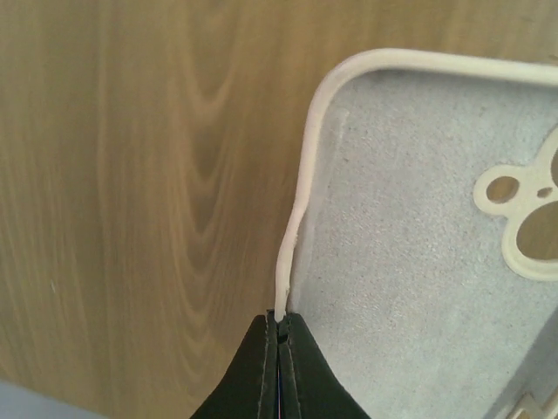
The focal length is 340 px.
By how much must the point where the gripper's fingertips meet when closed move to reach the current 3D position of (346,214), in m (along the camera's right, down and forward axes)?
(0.022, -0.034, 0.020)

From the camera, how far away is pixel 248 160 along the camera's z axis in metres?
0.157

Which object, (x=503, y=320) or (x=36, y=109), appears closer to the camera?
(x=503, y=320)

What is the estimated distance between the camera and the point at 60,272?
0.210m

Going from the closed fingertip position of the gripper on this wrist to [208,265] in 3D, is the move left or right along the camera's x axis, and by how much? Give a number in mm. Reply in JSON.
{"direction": "left", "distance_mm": 38}

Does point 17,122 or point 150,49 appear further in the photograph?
point 17,122

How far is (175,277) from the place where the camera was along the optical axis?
0.626 feet

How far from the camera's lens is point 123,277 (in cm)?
20.0

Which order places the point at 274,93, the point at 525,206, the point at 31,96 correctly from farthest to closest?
the point at 31,96 > the point at 274,93 > the point at 525,206

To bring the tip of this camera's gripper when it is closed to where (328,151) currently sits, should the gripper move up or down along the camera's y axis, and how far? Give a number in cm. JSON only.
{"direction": "up", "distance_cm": 5.4}

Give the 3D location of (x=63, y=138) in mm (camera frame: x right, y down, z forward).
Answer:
(-111, -39, 176)

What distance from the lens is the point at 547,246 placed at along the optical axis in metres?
0.124

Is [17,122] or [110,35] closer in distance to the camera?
[110,35]

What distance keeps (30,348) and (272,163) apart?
232mm

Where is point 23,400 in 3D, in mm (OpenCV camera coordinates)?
(-206, 151, 274)

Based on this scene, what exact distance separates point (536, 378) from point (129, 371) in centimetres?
22.7

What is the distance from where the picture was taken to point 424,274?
122 mm

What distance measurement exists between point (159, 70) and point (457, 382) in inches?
7.20

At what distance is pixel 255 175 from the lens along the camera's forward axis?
15.8cm

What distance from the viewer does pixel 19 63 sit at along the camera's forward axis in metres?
0.166

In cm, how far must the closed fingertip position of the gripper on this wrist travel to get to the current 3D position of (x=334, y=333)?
4.2

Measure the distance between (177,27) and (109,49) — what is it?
1.40 inches

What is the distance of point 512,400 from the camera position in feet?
0.458

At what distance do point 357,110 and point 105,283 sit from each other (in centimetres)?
17.9

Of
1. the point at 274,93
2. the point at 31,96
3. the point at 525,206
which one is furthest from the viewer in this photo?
the point at 31,96

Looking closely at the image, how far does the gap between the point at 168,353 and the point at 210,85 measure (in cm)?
16.3

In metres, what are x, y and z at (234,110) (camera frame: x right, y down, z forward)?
(-0.019, -0.045, 0.150)
